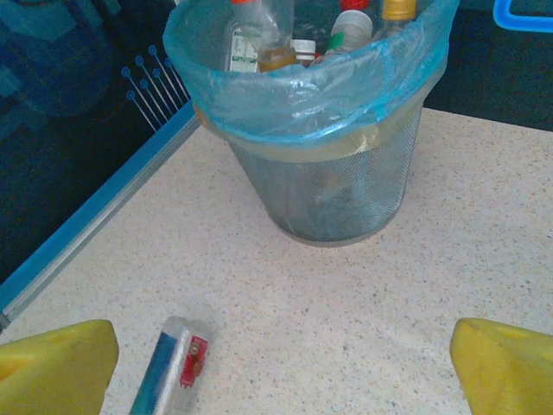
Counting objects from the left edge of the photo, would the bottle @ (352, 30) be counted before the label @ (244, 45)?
No

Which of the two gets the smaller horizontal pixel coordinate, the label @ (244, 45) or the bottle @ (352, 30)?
The label

